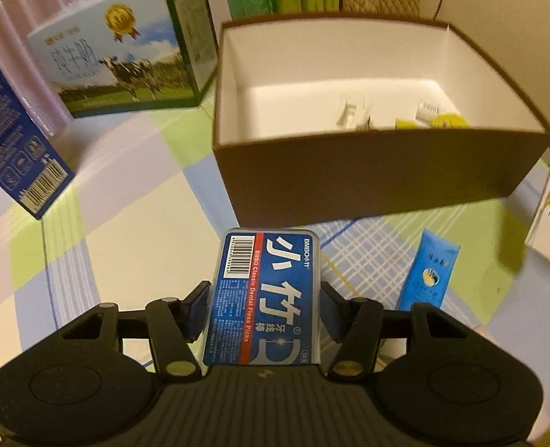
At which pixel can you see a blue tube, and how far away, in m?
[430, 274], 0.236 m

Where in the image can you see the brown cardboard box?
(368, 174)

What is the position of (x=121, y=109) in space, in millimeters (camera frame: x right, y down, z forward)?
(-252, -187, 395)

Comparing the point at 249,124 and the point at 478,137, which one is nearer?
the point at 478,137

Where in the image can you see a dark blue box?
[12,135]

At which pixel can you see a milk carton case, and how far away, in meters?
(119, 63), 0.312 meters

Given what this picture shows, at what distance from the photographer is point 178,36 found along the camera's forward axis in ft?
0.928

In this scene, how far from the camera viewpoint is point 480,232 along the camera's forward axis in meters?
0.257

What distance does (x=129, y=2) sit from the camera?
23.0 centimetres

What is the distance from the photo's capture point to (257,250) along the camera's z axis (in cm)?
14.4

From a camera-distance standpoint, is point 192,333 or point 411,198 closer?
point 192,333

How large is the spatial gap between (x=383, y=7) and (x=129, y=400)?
897 mm

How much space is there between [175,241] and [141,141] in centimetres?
18.0

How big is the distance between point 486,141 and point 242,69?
32.5 cm

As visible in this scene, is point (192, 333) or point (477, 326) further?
point (477, 326)

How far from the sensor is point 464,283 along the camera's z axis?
0.765 ft

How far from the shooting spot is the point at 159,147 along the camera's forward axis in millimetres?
350

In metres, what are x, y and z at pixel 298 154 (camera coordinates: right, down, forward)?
(0.016, -0.046, 0.188)

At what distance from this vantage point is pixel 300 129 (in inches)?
13.58

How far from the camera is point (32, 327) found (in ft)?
0.756

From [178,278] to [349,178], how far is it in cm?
18.0
